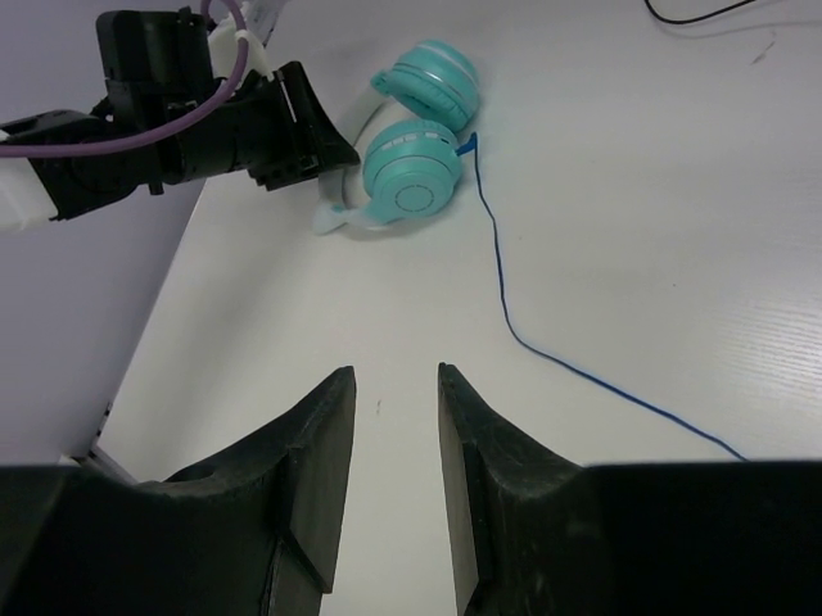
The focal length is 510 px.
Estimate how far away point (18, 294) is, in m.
0.64
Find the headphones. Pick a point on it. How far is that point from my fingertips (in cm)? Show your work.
Where the fingertips would meet: at (395, 377), depth: about 14.9 cm
Headphones: at (412, 167), depth: about 41.0 cm
Ahead = object depth - fingertip depth = 41.0 - 14.9 = 26.1 cm
Right of the fingertips: about 0.5 cm
Down from the fingertips: about -13.6 cm
Total distance = sqrt(ahead^2 + right^2 + down^2) = sqrt(26.1^2 + 0.5^2 + (-13.6)^2) = 29.4 cm
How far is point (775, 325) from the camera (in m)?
0.29
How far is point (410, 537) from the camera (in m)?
0.38
